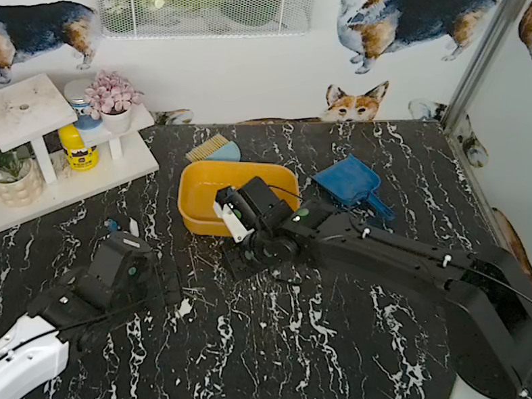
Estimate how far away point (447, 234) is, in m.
1.042
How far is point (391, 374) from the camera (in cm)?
86.2
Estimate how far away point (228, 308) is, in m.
0.943
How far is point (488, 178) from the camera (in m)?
1.158
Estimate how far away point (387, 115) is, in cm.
124.9
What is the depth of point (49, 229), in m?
1.063
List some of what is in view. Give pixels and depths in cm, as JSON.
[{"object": "small green plant woven pot", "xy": [20, 180], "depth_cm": 102.7}, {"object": "yellow bottle with blue cap", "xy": [81, 157], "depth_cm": 109.3}, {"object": "pink flowers in white pot", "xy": [110, 99], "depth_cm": 92.9}, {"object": "white tiered display shelf", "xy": [46, 161], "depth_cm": 106.2}]
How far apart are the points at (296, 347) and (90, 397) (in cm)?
36.2
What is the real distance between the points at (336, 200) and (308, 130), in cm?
22.8
